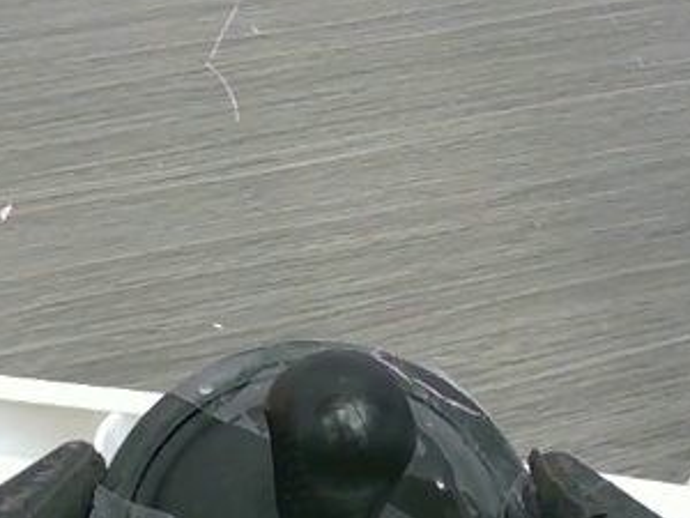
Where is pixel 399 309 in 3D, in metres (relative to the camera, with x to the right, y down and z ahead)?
(0.016, 0.015, 0.290)

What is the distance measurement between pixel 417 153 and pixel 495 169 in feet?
0.084

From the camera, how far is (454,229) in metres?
0.310

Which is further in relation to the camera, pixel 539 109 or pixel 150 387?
pixel 539 109

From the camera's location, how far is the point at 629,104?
1.146 feet

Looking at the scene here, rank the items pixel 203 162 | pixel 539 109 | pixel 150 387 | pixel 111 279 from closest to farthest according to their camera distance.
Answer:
pixel 150 387 < pixel 111 279 < pixel 203 162 < pixel 539 109

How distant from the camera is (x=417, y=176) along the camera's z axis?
0.321 m

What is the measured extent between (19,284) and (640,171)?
0.199m

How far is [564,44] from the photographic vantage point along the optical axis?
1.198 ft

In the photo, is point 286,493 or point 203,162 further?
point 203,162

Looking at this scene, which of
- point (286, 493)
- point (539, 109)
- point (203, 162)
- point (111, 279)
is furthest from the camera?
point (539, 109)

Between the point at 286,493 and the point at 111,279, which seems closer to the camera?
the point at 286,493

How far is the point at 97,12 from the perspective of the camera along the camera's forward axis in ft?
1.168

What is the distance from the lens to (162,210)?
305 millimetres

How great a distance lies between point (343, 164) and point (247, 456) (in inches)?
7.82

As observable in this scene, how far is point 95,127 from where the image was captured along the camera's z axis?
323mm

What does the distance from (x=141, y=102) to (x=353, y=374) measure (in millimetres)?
249

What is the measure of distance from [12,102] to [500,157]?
0.159m

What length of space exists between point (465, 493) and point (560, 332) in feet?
0.540

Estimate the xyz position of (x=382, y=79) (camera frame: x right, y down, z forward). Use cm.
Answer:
(1.3, -6.0, 34.7)

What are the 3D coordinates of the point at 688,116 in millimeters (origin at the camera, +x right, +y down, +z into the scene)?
(118, -48, 349)

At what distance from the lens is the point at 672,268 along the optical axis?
30.7 cm

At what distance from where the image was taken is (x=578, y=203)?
0.320 meters
